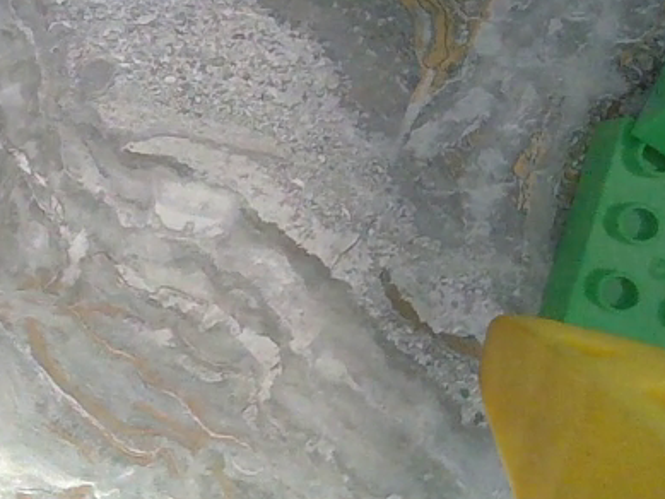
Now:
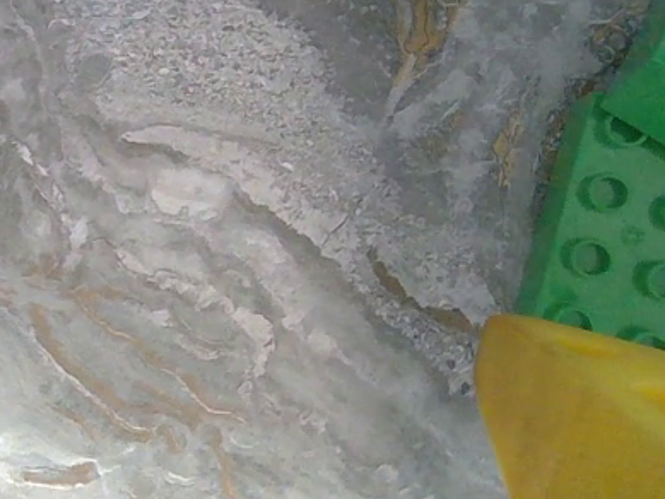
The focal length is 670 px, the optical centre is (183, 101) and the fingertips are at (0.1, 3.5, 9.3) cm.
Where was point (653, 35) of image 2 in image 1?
out of view
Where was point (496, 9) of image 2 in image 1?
[520, 24]
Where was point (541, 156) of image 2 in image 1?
[562, 179]
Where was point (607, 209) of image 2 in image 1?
[635, 240]
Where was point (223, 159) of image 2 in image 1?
[230, 174]
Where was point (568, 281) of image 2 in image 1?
[592, 313]
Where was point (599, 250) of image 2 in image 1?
[626, 283]
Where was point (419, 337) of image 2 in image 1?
[432, 364]
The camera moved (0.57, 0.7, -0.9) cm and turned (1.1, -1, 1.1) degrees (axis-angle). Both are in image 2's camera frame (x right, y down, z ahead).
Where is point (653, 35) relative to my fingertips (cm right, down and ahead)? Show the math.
Match in image 1: out of view, so can't triangulate
Estimated depth ~ 15.5 cm
Right of the camera = (x - centre x) * depth / focal length = (653 - 183) * 15.5 / 670 = 10.9 cm
Down from the camera = (y - centre y) * depth / focal length = (35 - 101) * 15.5 / 670 = -1.5 cm
From the fingertips = (right, down, depth) - fingertips = (10.9, -1.5, 15.5) - (0.1, 3.5, 9.3) = (10.8, -5.0, 6.2) cm
Between the fingers? no
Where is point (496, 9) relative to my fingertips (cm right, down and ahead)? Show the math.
Match in image 1: (520, 24)
Lens distortion: small
Corrected for the turn = (520, 24) rotated by (-1.1, 1, -1.1) degrees = (533, 30)
Disparity in x = 533 - 496 = 37 px
Pixels from centre = 533 - 183 = 350 px
Depth = (focal length * move right - pixels from centre * move ahead) / disparity = (670 * 0.57 - 350 * (-0.9)) / 37 = (381.9 - (-315)) / 37 = 696.9 / 37 = 18.8 cm
Right of the camera = (x - centre x) * depth / focal length = (496 - 183) * 18.8 / 670 = 8.8 cm
Down from the camera = (y - centre y) * depth / focal length = (9 - 101) * 18.8 / 670 = -2.6 cm
From the fingertips = (right, down, depth) - fingertips = (8.8, -2.6, 18.8) - (0.1, 3.5, 9.3) = (8.7, -6.1, 9.5) cm
Between the fingers? no
